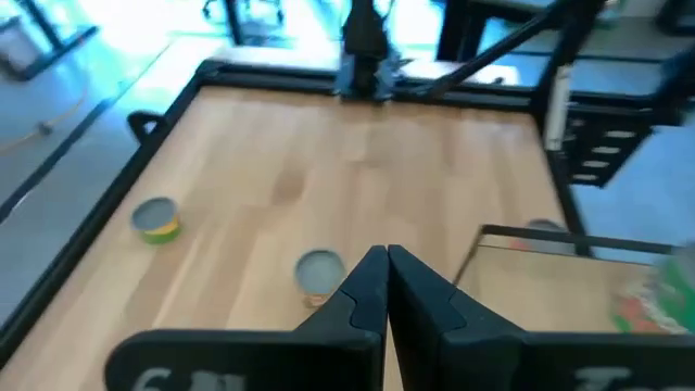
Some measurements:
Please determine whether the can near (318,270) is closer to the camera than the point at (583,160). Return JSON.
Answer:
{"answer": true}
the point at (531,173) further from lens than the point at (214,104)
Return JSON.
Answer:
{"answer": false}
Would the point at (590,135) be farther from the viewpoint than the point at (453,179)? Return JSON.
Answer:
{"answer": true}
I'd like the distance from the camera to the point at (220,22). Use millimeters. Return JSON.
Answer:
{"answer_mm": 2918}
